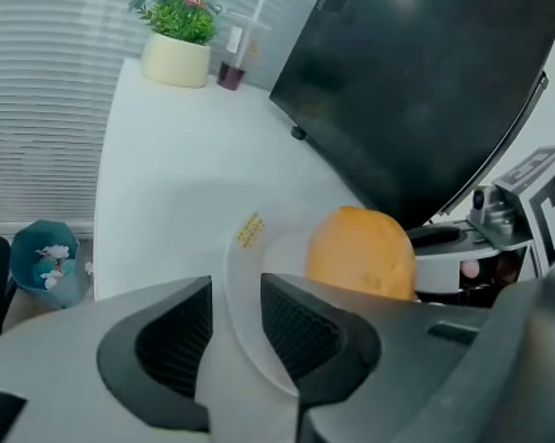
Query: What depth would a depth sensor at the camera report for the bun at (x=360, y=254)?
A) 12.5 centimetres
B) 26.4 centimetres
Result: A
Query: From this vantage point, how far off is the spot at pixel (x=206, y=65)?
A) 26.1 centimetres
B) 37.4 centimetres
C) 18.2 centimetres
D) 53.7 centimetres
Result: A
Query: Report the depth value at the spot at pixel (x=139, y=144).
A) 14.1 centimetres
B) 30.9 centimetres
C) 67.8 centimetres
Result: A
Query: From where the camera is, is the spot at pixel (x=177, y=200) the more distant one compared to the spot at pixel (x=355, y=20)?
A) Yes
B) No
Result: B
Query: The spot at pixel (x=244, y=147) is how far from the bun at (x=360, y=254)?
A) 30.5 centimetres
B) 17.6 centimetres
Result: B
Query: The spot at pixel (x=386, y=187) closer than the spot at pixel (x=64, y=195)?
A) No
B) Yes
Result: B
Query: Give me the range from the camera to the spot at pixel (x=244, y=147).
A) 13.4 centimetres
B) 22.5 centimetres
C) 37.9 centimetres
Result: B
